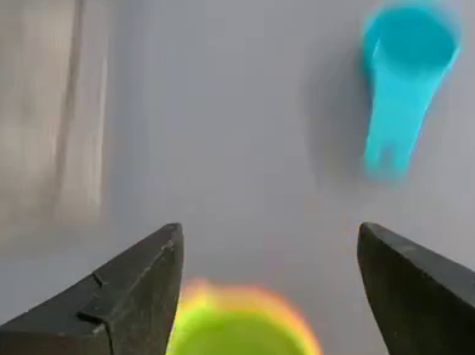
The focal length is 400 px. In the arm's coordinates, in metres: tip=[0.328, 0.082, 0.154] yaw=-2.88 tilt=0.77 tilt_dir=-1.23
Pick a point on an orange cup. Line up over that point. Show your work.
Orange cup: at (239, 350)
Spot straight below the gripper: (277, 307)
Gap right in the picture: about -0.021 m
Gap up in the picture: about -0.024 m
Picture right, in the arm's axes = (cos(yaw), sin(yaw)) = (cos(-2.88), sin(-2.88)) = (-0.966, -0.259)
Picture up, in the arm's axes = (-sin(yaw), cos(yaw)) = (0.259, -0.966)
Move = gap right * picture right + gap up * picture up = -0.021 * (-0.966, -0.259) + (-0.024) * (0.259, -0.966) = (0.014, 0.029) m
New position = tip + move = (0.328, 0.082) + (0.014, 0.029) = (0.342, 0.111) m
Distance to move = sqrt(0.014^2 + 0.029^2) = 0.032 m
Lined up before the move (within 0.02 m)? 0.032 >= 0.02, so no
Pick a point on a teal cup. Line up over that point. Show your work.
Teal cup: at (406, 69)
Spot straight below the gripper: (277, 307)
Gap right in the picture: about 0.093 m
Gap up in the picture: about 0.155 m
Picture right, in the arm's axes = (cos(yaw), sin(yaw)) = (cos(-2.88), sin(-2.88)) = (-0.966, -0.259)
Picture up, in the arm's axes = (-sin(yaw), cos(yaw)) = (0.259, -0.966)
Move = gap right * picture right + gap up * picture up = 0.093 * (-0.966, -0.259) + 0.155 * (0.259, -0.966) = (-0.050, -0.174) m
New position = tip + move = (0.328, 0.082) + (-0.050, -0.174) = (0.278, -0.092) m
Distance to move = sqrt((-0.050)^2 + (-0.174)^2) = 0.181 m
Lined up before the move (within 0.02 m)? 0.181 >= 0.02, so no
